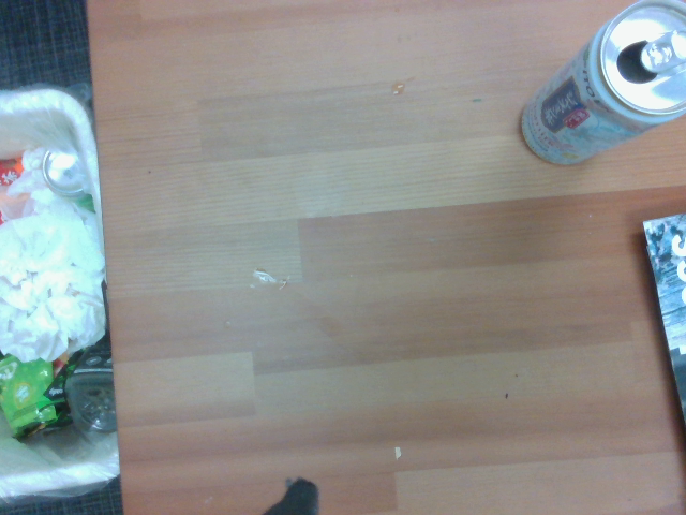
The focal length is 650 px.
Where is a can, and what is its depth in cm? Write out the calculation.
Position in the image: (620, 88)
Edge pixels: (590, 39), (635, 137)
Apparent size = sqrt((635 - 590)^2 + (137 - 39)^2) = 108 px
True size: about 5.5 cm
Depth = focal length * true size / apparent size = 650 * 5.5 / 108 = 33.1 cm
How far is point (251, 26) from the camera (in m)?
0.426
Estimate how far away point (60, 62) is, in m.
1.015
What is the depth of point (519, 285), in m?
0.417
